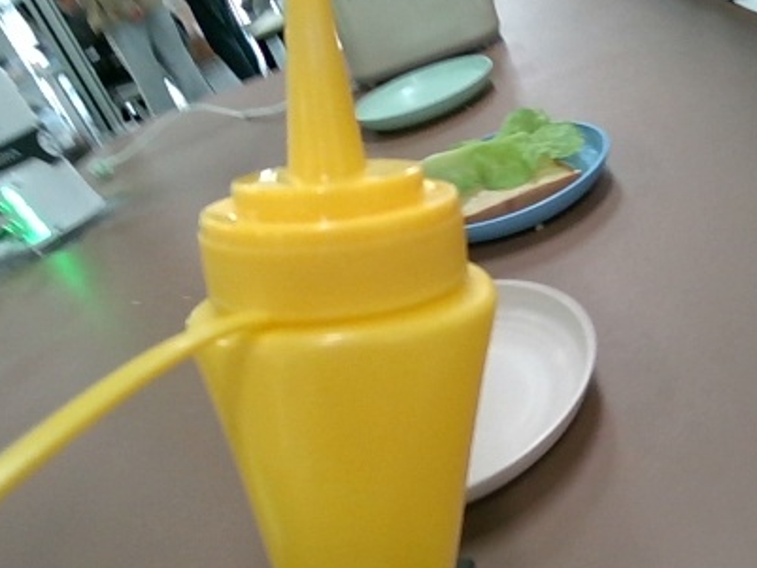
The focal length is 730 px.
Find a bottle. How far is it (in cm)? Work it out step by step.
Pixel: (348, 389)
Endpoints: (202, 352), (478, 393)
Size in the image = √((478 − 202)² + (393 − 352)²) = 279 px
Actual size ≈ 3.7 cm
Depth = focal length × actual size ÷ size in the image = 730 × 3.7 ÷ 279 = 9.7 cm
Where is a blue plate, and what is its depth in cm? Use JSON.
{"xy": [595, 144], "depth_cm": 63.4}
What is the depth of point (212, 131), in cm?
133.0
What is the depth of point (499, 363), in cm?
44.3
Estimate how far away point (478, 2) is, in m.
1.115
